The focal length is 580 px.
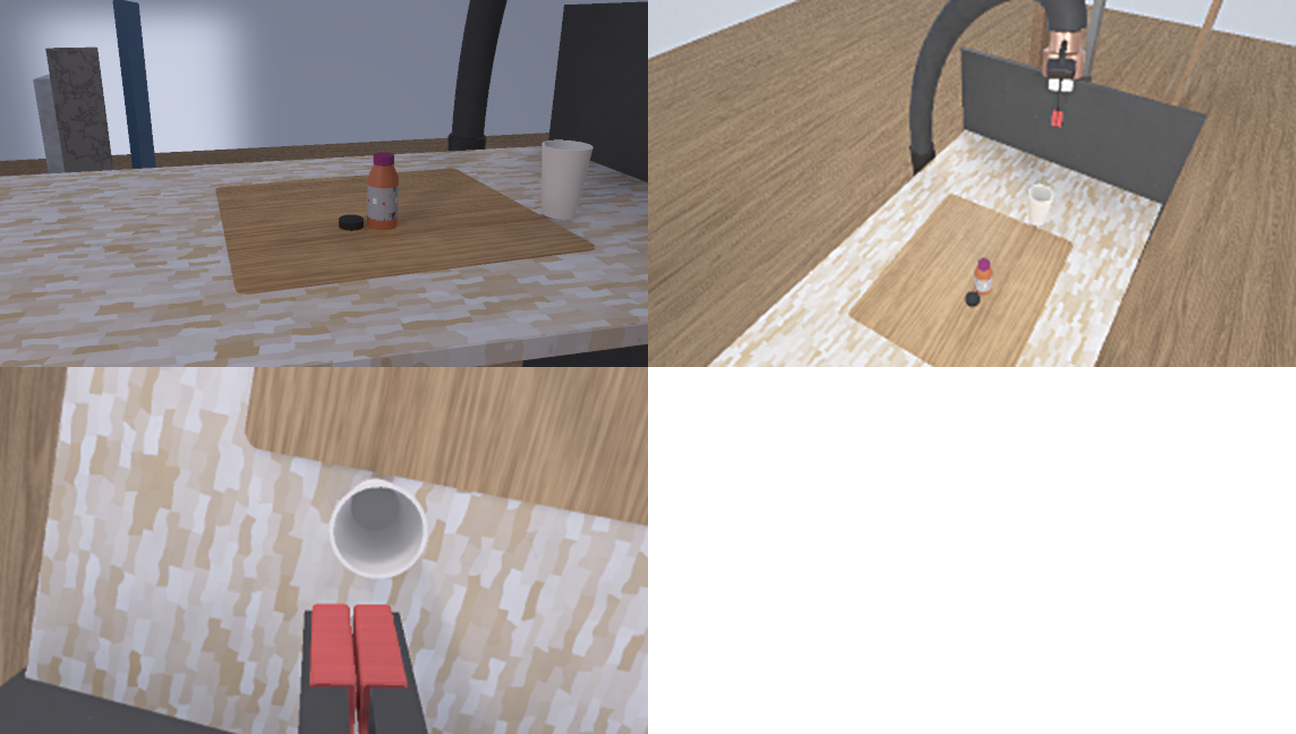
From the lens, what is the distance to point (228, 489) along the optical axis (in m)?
0.534

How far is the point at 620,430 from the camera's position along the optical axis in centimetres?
49.9

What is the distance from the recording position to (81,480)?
1.774ft

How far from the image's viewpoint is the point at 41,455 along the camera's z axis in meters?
1.483

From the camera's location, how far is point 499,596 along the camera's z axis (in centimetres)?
54.3

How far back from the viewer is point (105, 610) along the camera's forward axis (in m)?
0.571

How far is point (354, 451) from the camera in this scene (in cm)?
51.7

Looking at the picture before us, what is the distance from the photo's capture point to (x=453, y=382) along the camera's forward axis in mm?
498

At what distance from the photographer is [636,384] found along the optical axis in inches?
19.26
